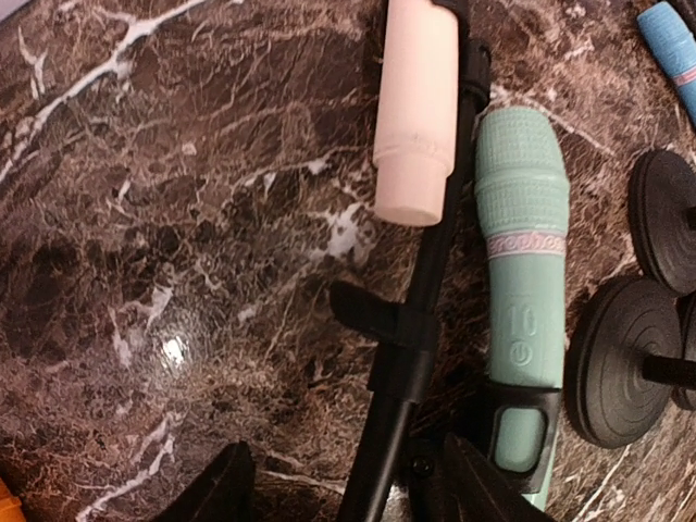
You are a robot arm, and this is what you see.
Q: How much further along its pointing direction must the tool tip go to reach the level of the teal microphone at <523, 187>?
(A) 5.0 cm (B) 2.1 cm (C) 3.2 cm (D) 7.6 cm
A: D
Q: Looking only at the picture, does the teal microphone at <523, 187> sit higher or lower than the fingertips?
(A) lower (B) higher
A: B
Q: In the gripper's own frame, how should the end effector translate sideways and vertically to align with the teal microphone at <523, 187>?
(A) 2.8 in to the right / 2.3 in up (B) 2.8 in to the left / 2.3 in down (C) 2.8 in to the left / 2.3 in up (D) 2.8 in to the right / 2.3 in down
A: A
